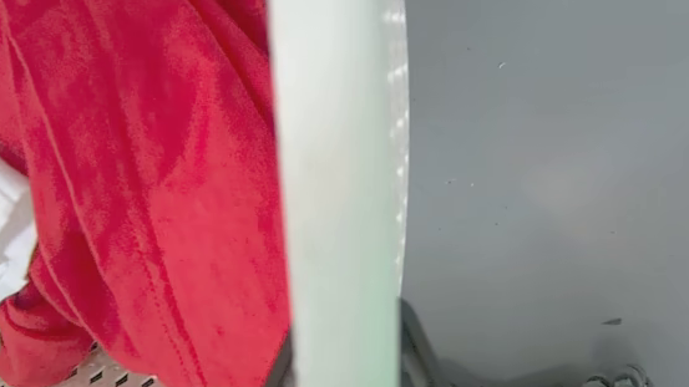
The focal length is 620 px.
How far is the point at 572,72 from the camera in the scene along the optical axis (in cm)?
40.2

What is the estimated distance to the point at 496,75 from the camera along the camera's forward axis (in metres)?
0.42

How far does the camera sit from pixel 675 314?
424 millimetres

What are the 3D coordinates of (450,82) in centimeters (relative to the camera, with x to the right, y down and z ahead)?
(7.0, -7.3, 42.7)

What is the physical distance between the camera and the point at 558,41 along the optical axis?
1.313 ft

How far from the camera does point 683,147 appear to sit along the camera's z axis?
15.52 inches

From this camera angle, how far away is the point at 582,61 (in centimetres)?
39.9

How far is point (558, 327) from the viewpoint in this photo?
452 mm

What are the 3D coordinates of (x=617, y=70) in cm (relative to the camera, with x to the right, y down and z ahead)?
(16.7, -7.5, 39.4)

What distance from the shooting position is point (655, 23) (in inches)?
14.99

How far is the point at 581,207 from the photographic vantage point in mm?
424
